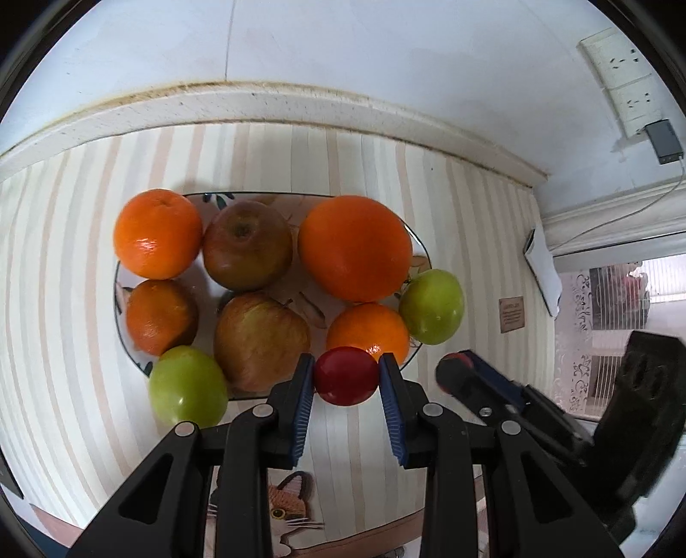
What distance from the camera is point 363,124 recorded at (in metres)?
0.254

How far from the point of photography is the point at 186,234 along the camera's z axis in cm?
13.8

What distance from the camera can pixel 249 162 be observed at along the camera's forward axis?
21.7 cm

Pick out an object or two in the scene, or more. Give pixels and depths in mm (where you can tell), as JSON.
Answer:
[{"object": "wall socket", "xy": [617, 77]}, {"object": "patterned oval plate", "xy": [416, 241]}, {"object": "large orange", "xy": [354, 247], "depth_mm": 163}, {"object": "bright orange", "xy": [158, 234], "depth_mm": 123}, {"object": "small orange", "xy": [368, 331], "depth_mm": 177}, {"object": "reddish-yellow apple", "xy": [262, 344], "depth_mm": 148}]

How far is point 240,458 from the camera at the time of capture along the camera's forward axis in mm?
56

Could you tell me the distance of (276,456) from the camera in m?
0.066

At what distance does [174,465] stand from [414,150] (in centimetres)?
35.5

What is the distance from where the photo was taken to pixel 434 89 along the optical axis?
0.205 metres

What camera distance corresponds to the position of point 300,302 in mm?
219

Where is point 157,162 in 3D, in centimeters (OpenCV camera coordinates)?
(-17.9, -12.4, 18.2)

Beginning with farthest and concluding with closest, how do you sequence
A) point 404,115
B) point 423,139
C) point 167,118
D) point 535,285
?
point 535,285 > point 423,139 > point 404,115 > point 167,118

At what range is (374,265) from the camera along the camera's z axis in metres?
0.168

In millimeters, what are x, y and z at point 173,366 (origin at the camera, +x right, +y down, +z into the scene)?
(-94, 41, 118)

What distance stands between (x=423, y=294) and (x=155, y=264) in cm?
18.5

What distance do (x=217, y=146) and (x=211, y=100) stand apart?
0.049 meters

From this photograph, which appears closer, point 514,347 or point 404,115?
point 404,115

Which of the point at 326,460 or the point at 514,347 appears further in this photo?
the point at 514,347
